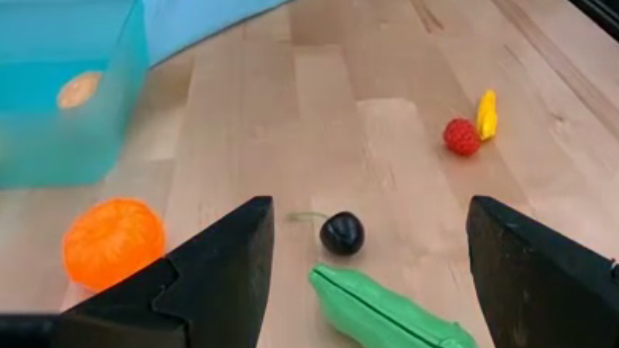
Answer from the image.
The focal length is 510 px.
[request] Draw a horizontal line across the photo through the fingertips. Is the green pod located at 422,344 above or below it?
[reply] Below
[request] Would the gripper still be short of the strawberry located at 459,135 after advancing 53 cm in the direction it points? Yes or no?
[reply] No
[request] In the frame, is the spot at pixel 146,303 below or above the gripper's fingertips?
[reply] Below
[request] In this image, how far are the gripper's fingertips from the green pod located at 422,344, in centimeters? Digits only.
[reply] 13.9
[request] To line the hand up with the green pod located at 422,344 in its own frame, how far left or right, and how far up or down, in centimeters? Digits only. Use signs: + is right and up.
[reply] +3.1, -10.9
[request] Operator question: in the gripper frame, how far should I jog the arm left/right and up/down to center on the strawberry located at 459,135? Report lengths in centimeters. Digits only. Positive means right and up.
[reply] +8.2, -7.0
